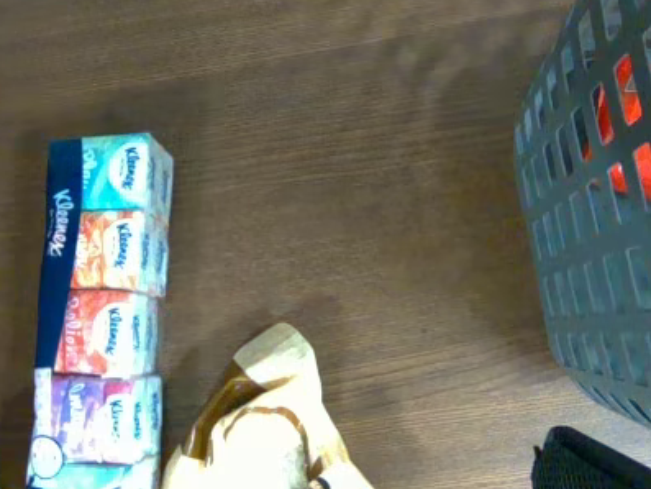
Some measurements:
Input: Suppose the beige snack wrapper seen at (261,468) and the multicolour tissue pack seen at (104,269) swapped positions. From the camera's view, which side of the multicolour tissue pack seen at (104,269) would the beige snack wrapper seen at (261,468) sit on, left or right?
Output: left
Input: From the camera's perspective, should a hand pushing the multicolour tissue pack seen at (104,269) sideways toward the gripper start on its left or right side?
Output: left
